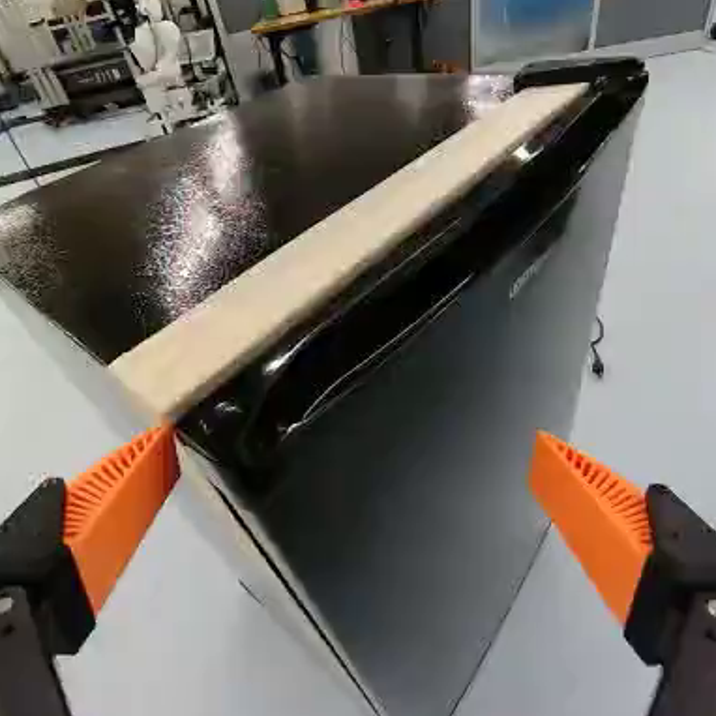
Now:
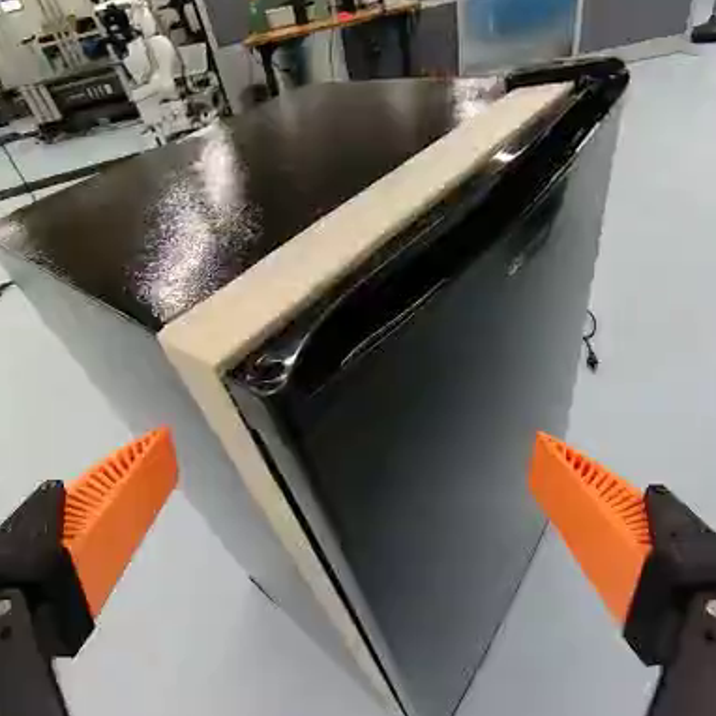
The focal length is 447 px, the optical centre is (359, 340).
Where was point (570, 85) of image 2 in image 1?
[585, 86]
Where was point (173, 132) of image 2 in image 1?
[179, 119]
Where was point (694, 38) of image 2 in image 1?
[713, 35]
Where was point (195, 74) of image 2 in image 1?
[203, 60]
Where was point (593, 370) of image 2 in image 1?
[598, 376]
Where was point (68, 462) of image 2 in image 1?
[64, 454]
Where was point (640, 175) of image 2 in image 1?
[653, 175]
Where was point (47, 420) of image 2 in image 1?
[45, 411]
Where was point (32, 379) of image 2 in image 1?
[31, 368]
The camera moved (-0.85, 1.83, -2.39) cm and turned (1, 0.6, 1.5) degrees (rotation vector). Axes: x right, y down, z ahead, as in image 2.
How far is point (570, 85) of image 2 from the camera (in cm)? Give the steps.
Match in image 1: (585, 86)
Lens distortion: small
Without the rotation = (585, 86) rotated by (-1, -0.6, -1.5) degrees = (570, 92)
Disparity in y = 92 − 85 = 7 px, too small to triangulate
Depth ≈ 41.0 cm
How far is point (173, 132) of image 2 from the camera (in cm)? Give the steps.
Match in image 1: (179, 119)
Lens distortion: small
Without the rotation = (179, 119) rotated by (-1, -0.6, -1.5) degrees = (169, 133)
Disparity in x = 169 − 173 = -4 px, too small to triangulate
Depth ≈ 249.6 cm
